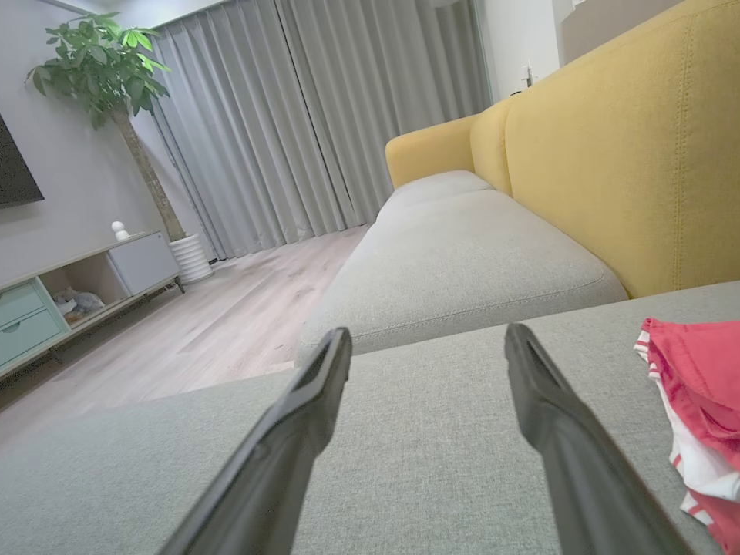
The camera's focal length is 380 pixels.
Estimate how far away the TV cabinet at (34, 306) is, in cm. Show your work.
Physical size ≈ 36.9 cm
Edges: (19, 277), (56, 347)
Size in the image = √((56 − 19)² + (347 − 277)²) = 79 px
Depth = focal length × physical size ÷ size in the image = 380 × 36.9 ÷ 79 = 177.5 cm
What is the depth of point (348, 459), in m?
0.28
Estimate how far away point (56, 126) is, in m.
2.42
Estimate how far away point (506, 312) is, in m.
0.57
